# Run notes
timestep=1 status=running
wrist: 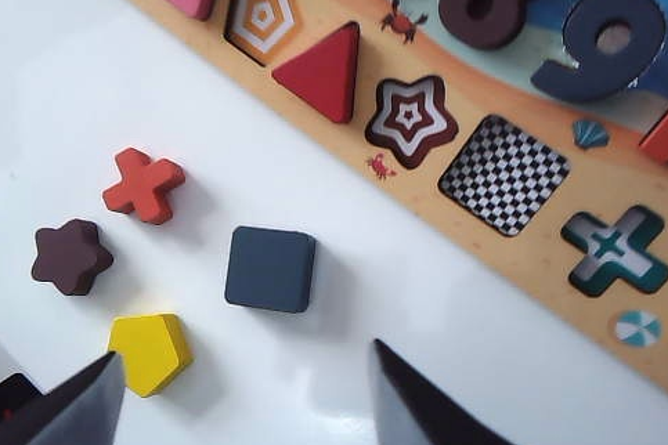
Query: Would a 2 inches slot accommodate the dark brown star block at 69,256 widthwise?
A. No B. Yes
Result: B
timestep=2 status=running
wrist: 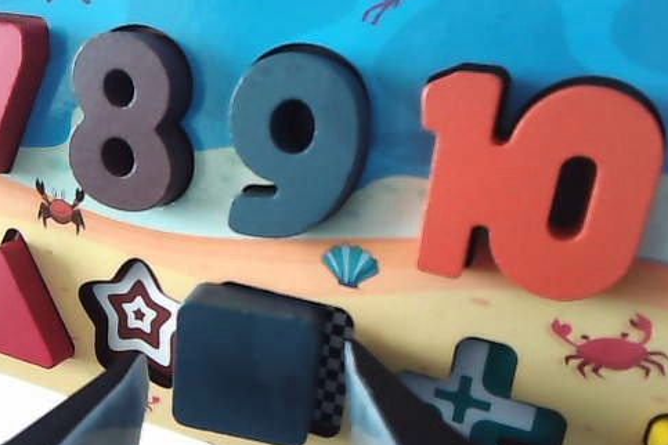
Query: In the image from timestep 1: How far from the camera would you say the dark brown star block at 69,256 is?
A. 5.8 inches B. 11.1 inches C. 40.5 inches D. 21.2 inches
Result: B
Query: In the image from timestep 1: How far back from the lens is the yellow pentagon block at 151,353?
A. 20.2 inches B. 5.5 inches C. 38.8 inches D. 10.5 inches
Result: D
